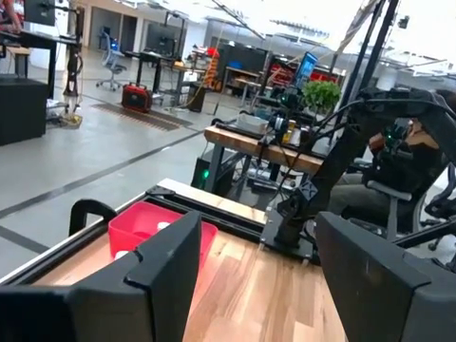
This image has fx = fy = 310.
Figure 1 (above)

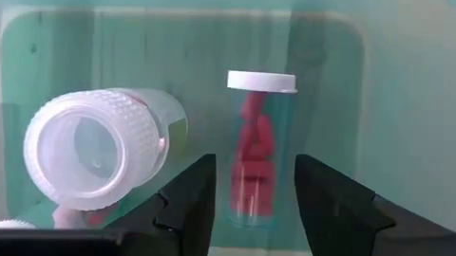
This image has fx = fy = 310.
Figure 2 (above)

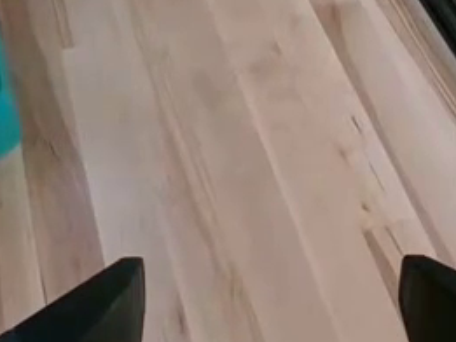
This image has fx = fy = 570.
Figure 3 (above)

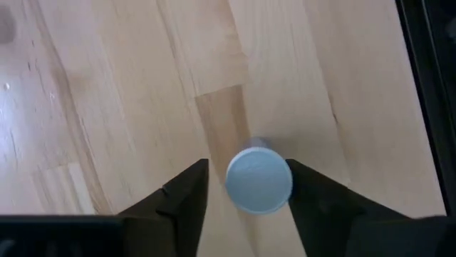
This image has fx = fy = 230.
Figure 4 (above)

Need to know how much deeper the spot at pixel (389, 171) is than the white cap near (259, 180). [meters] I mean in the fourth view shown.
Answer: 0.06 m
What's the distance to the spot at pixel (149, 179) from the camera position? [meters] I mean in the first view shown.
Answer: 3.02 m
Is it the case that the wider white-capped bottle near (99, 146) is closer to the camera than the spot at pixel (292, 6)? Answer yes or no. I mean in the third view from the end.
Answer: yes
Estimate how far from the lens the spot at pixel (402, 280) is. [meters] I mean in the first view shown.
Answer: 0.06 m
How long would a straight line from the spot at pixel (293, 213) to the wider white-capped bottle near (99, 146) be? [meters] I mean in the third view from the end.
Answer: 0.10 m
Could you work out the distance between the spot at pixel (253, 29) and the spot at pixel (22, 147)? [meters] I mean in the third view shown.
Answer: 0.21 m
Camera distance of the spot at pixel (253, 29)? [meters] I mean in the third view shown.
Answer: 0.49 m
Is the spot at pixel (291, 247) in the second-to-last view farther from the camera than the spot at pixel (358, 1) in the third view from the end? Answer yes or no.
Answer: yes
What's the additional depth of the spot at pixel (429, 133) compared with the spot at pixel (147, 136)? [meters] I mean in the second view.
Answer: 0.05 m
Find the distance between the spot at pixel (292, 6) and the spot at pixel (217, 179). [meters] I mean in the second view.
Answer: 0.09 m
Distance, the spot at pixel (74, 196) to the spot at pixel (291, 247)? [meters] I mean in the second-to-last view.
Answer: 0.16 m
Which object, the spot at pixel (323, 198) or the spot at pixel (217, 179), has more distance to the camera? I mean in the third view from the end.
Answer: the spot at pixel (217, 179)
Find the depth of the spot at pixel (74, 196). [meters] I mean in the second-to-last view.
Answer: 0.41 m
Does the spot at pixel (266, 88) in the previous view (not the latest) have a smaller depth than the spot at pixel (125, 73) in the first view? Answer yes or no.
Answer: yes
